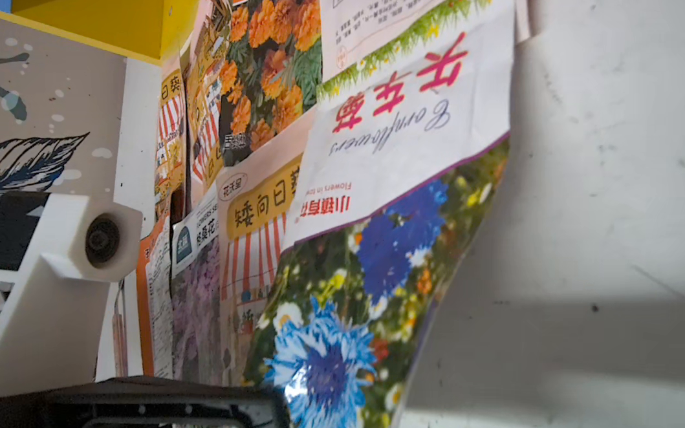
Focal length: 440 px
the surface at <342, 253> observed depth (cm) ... 14.9
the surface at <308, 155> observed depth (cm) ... 19.2
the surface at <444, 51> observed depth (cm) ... 14.2
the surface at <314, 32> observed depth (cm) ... 22.7
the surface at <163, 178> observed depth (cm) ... 43.1
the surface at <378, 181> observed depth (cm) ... 14.7
